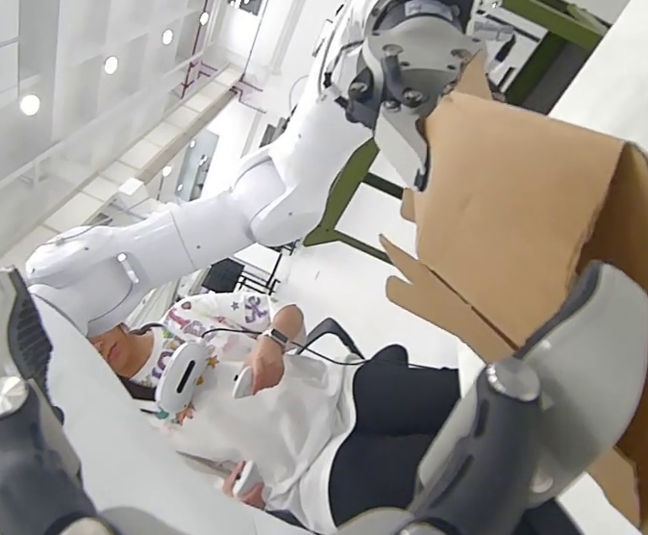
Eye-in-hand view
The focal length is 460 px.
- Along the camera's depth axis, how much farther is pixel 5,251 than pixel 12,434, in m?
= 4.924
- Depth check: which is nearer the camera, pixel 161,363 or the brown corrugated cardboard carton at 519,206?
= brown corrugated cardboard carton at 519,206
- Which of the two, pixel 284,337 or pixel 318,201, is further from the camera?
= pixel 284,337
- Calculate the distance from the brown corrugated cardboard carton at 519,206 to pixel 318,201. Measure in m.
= 0.418
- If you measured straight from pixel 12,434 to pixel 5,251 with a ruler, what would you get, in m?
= 6.182
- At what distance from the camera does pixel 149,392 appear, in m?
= 1.025
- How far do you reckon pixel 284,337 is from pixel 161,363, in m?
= 0.288
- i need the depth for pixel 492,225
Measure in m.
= 0.178
